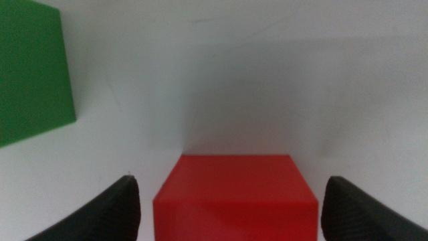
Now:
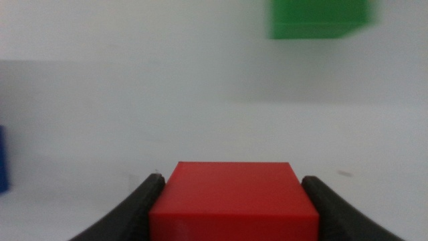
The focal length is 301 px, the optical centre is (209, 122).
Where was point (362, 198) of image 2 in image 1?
out of view
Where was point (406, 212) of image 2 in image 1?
out of view
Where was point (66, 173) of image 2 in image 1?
out of view
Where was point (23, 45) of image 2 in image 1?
out of view
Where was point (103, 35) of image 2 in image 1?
out of view
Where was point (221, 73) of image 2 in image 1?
out of view
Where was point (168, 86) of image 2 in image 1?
out of view
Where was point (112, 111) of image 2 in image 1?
out of view
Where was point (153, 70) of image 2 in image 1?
out of view
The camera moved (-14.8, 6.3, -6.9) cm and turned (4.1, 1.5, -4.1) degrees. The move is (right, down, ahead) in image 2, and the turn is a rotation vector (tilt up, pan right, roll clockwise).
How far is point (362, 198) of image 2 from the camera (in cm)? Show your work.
In image 1: out of view, so can't triangulate
Depth ≈ 21.1 cm
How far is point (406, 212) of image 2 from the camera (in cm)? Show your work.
In image 1: out of view, so can't triangulate
Depth ≈ 21.1 cm
